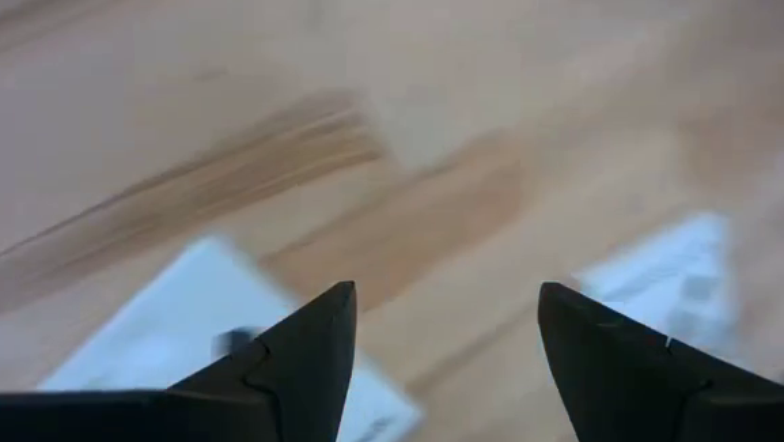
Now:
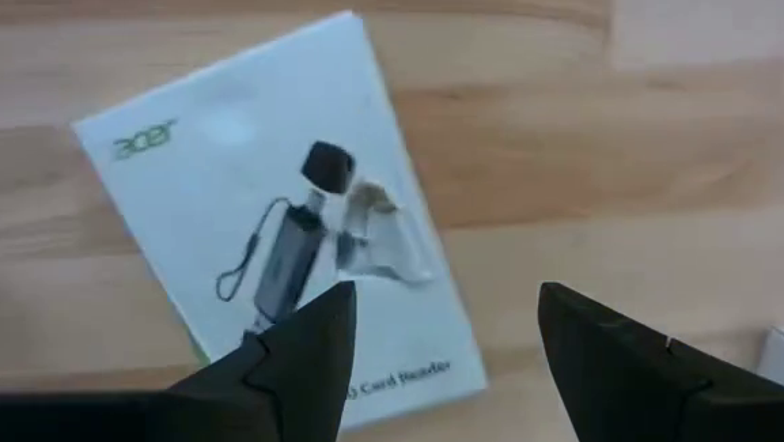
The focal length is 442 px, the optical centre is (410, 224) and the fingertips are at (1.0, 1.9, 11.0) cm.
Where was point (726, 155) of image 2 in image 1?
[496, 197]
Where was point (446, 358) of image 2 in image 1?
[380, 415]
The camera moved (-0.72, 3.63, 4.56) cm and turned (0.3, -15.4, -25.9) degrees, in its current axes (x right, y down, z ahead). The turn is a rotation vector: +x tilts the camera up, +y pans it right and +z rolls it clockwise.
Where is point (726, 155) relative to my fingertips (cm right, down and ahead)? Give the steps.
In image 1: (496, 197)
Lens distortion: small
Without the rotation = (496, 197) rotated by (-0.3, 15.4, 25.9) degrees = (628, 269)
Disparity in y = 269 - 155 = 114 px
Pixels from centre = 269 - 224 = 45 px
Depth = (focal length * move down - pixels from centre * move ahead) / disparity = (442 * 3.63 - 45 * 4.56) / 114 = (1604.46 - 205.2) / 114 = 1399.26 / 114 = 12.3 cm
Right of the camera = (x - centre x) * depth / focal length = (726 - 410) * 12.3 / 442 = 8.8 cm
Down from the camera = (y - centre y) * depth / focal length = (155 - 224) * 12.3 / 442 = -1.9 cm
Offset = (right, down, depth) - fingertips = (8.8, -1.9, 12.3) - (1.0, 1.9, 11.0) = (7.8, -3.8, 1.3) cm
Between the fingers? no
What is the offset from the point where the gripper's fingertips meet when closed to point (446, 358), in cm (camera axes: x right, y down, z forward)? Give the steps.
In image 1: (380, 415)
Lens distortion: small
Without the rotation = (380, 415) rotated by (-0.3, 15.4, 25.9) degrees = (414, 410)
Disparity in y = 410 - 358 = 52 px
Pixels from centre = 410 - 224 = 186 px
Depth = (focal length * move down - pixels from centre * move ahead) / disparity = (442 * 3.63 - 186 * 4.56) / 52 = (1604.46 - 848.16) / 52 = 756.3 / 52 = 14.5 cm
Right of the camera = (x - centre x) * depth / focal length = (446 - 410) * 14.5 / 442 = 1.2 cm
Down from the camera = (y - centre y) * depth / focal length = (358 - 224) * 14.5 / 442 = 4.4 cm
Offset = (right, down, depth) - fingertips = (1.2, 4.4, 14.5) - (1.0, 1.9, 11.0) = (0.2, 2.5, 3.5) cm
Between the fingers? no
